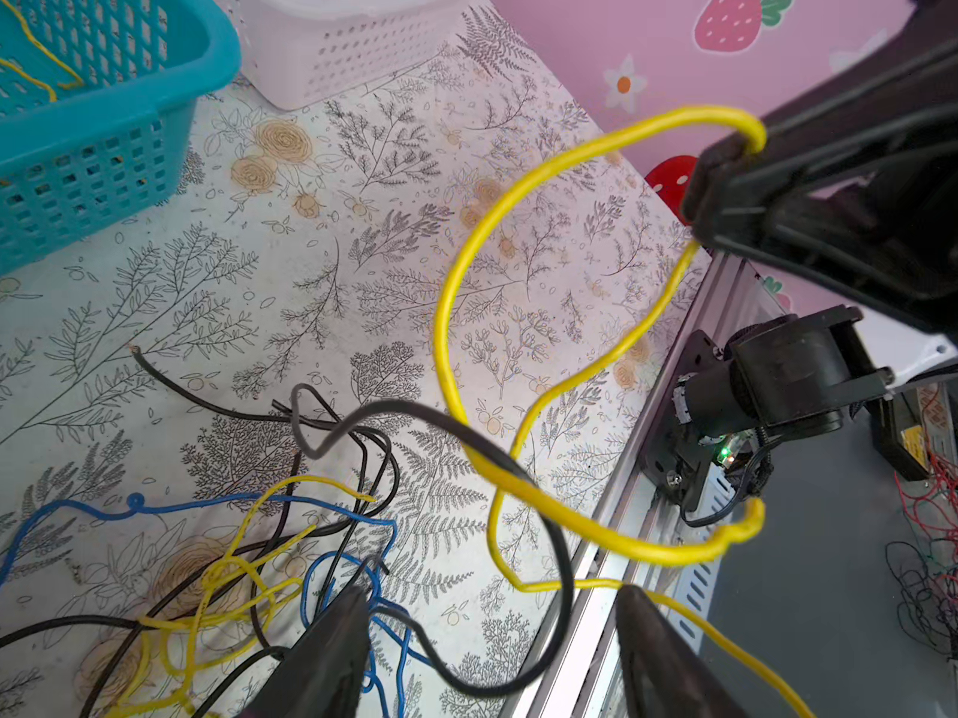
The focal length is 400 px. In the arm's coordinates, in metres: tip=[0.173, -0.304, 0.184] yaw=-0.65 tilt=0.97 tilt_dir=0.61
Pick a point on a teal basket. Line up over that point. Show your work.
Teal basket: at (27, 184)
Going straight down, the gripper lands at: (368, 593)
Error right in the image ≈ -0.172 m
Error up in the image ≈ 0.149 m
Image right, in the arm's axes = (cos(yaw), sin(yaw)) = (cos(-0.65), sin(-0.65)) = (0.796, -0.605)
Image up, in the arm's axes = (-sin(yaw), cos(yaw)) = (0.605, 0.796)
Move = error right * image right + error up * image up = -0.172 * (0.796, -0.605) + 0.149 * (0.605, 0.796) = (-0.047, 0.223) m
Goal = tip + move = (0.173, -0.304) + (-0.047, 0.223) = (0.126, -0.081) m
Distance to move = sqrt((-0.047)^2 + 0.223^2) = 0.228 m
Lined up before the move (within 0.02 m)? 0.228 >= 0.02, so no
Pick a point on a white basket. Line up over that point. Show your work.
White basket: at (318, 47)
Going straight down, the gripper lands at: (368, 593)
Error right in the image ≈ -0.085 m
Error up in the image ≈ 0.308 m
Image right, in the arm's axes = (cos(yaw), sin(yaw)) = (cos(-0.65), sin(-0.65)) = (0.796, -0.605)
Image up, in the arm's axes = (-sin(yaw), cos(yaw)) = (0.605, 0.796)
Move = error right * image right + error up * image up = -0.085 * (0.796, -0.605) + 0.308 * (0.605, 0.796) = (0.119, 0.297) m
Goal = tip + move = (0.173, -0.304) + (0.119, 0.297) = (0.292, -0.007) m
Distance to move = sqrt(0.119^2 + 0.297^2) = 0.320 m
Lined up before the move (within 0.02 m)? 0.320 >= 0.02, so no
